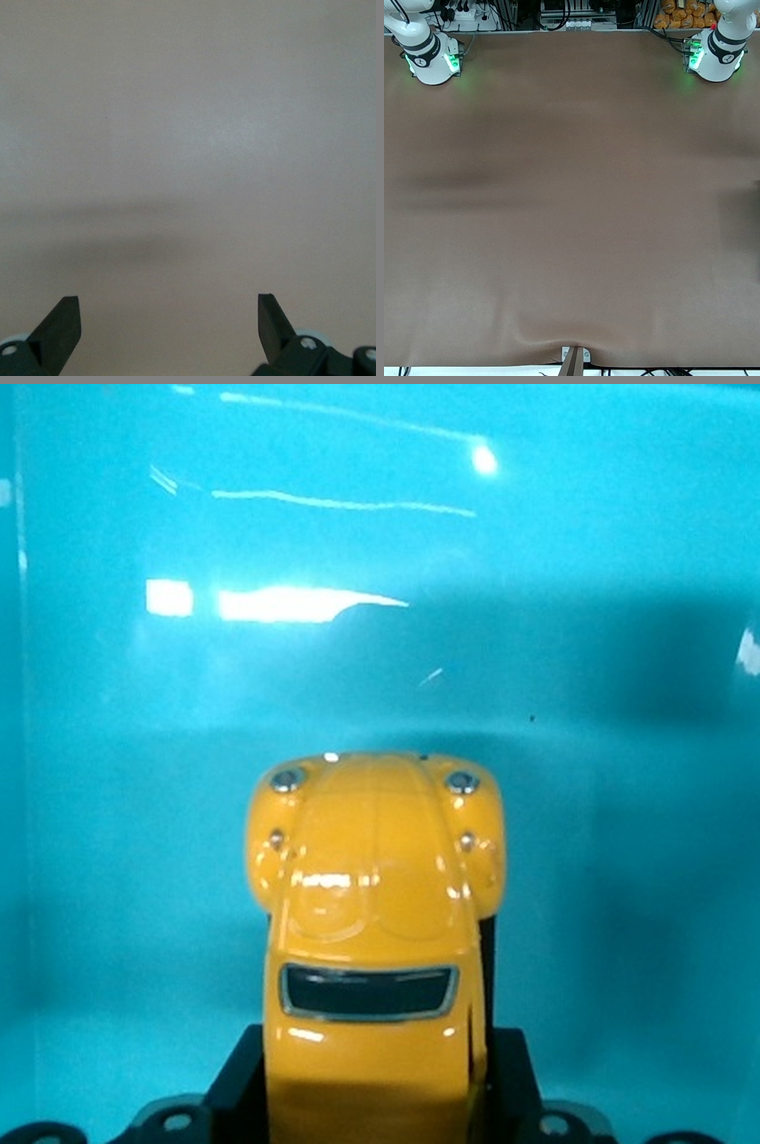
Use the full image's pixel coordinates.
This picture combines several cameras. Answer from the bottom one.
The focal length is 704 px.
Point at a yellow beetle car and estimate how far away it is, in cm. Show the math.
Location: (376, 980)
Opposite edges: (265, 1002), (485, 1002)
Span in the image = 485 - 265 = 220 px
Real span ≈ 3.9 cm
Depth = focal length × real span / span in the image = 704 × 3.9 / 220 = 12.5 cm
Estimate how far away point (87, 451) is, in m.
0.169
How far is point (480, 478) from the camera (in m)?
0.168
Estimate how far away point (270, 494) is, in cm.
17.0
